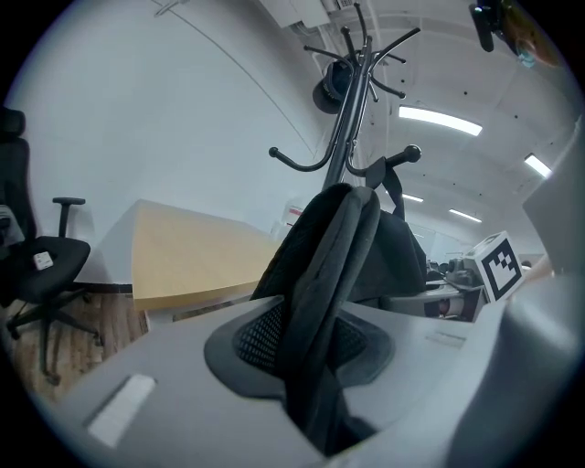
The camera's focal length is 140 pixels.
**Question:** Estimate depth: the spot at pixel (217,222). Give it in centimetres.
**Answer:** Roughly 92.2cm.

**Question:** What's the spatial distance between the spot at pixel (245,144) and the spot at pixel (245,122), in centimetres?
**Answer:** About 20.9cm apart.

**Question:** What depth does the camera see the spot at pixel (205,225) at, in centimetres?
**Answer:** Roughly 72.1cm from the viewpoint.

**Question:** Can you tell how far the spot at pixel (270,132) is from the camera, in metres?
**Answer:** 1.302m from the camera.

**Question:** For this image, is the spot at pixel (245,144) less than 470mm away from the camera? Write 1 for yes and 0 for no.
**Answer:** 0

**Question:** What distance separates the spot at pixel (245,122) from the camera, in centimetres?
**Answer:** It's 104.3cm away.

